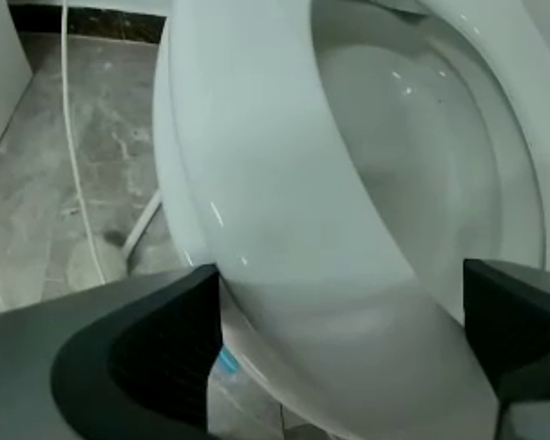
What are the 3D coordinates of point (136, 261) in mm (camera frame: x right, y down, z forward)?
(-245, 81, 504)

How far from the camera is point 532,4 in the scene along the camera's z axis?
346 mm

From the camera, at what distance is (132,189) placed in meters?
0.533

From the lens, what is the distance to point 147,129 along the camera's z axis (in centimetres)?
56.5

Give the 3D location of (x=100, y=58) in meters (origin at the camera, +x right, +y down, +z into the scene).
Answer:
(-0.465, -0.362, 0.586)

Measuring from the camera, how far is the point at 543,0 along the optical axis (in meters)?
0.325

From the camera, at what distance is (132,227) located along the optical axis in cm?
51.7

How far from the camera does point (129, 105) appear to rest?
57.1cm

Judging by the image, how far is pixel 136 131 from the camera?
22.03 inches

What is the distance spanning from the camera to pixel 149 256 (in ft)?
1.674

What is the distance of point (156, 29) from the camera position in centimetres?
57.1
